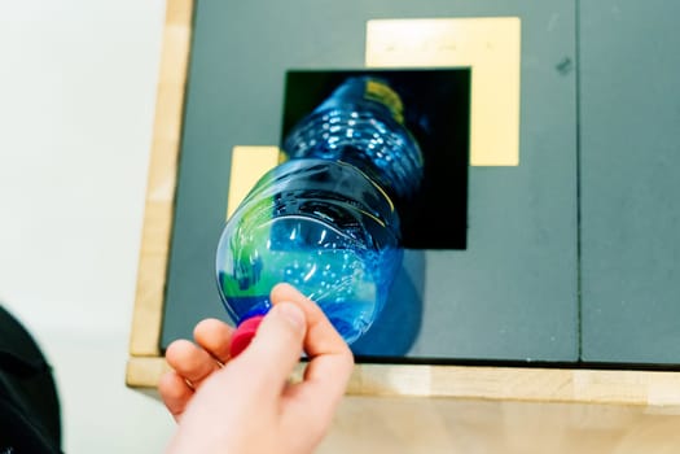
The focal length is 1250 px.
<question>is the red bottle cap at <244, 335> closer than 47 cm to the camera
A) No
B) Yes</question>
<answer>A)</answer>
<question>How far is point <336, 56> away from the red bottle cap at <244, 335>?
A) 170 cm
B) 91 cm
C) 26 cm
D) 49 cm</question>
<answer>C)</answer>
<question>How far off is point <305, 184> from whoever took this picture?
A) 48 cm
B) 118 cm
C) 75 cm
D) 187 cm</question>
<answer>C)</answer>
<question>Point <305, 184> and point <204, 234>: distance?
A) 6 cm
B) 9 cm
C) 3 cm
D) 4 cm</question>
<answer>B)</answer>
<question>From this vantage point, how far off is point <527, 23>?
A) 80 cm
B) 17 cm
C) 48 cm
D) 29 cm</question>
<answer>A)</answer>
